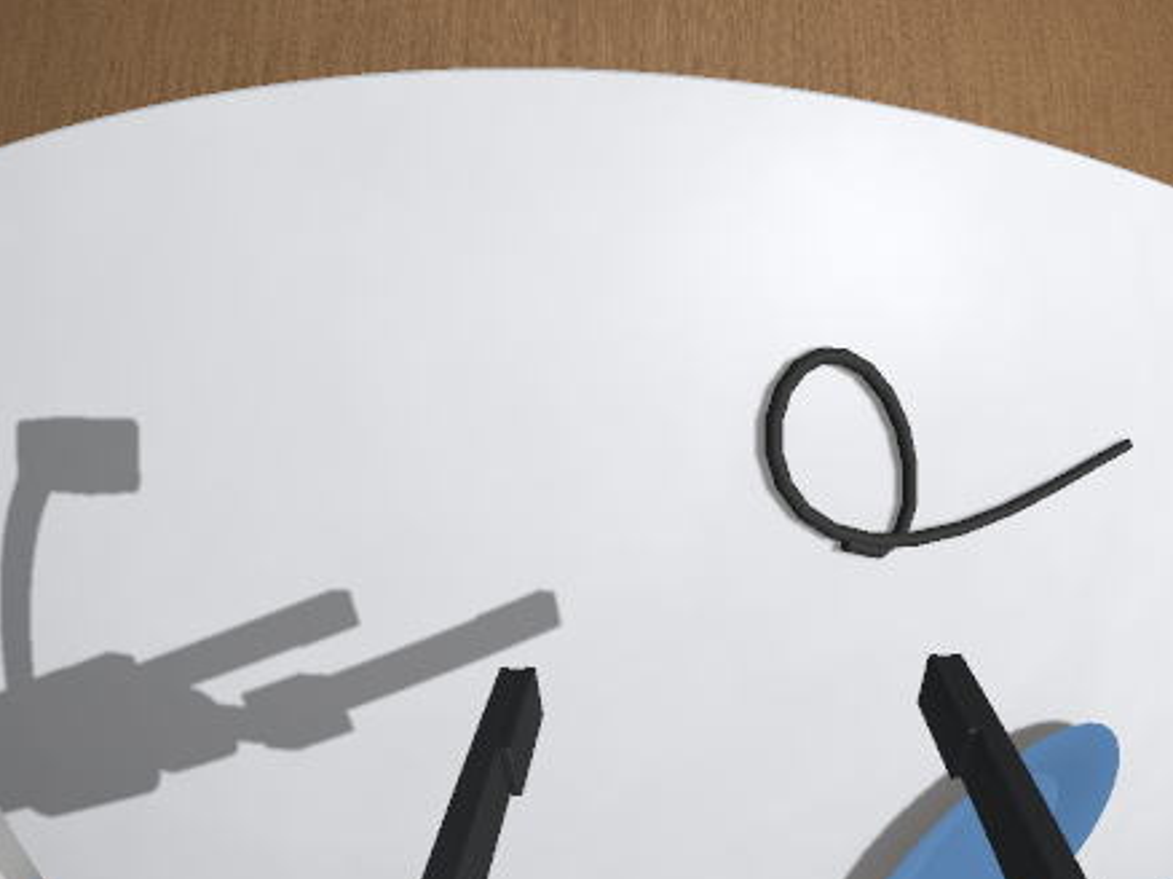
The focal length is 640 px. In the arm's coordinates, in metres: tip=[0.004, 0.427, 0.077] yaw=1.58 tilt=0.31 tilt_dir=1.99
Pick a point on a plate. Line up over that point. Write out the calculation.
Plate: pixel (965, 853)
Going straight down, the gripper lands at: (632, 538)
Gap right in the picture: about 0.196 m
Gap up in the picture: about -0.241 m
Picture right, in the arm's axes = (cos(yaw), sin(yaw)) = (cos(1.58), sin(1.58)) = (-0.009, 1.000)
Picture up, in the arm's axes = (-sin(yaw), cos(yaw)) = (-1.000, -0.009)
Move = gap right * picture right + gap up * picture up = 0.196 * (-0.009, 1.000) + (-0.241) * (-1.000, -0.009) = (0.239, 0.198) m
New position = tip + move = (0.004, 0.427) + (0.239, 0.198) = (0.243, 0.625) m
Length of the move = sqrt(0.239^2 + 0.198^2) = 0.310 m
Lined up to begin with (within 0.02 m)? 0.310 >= 0.02, so no
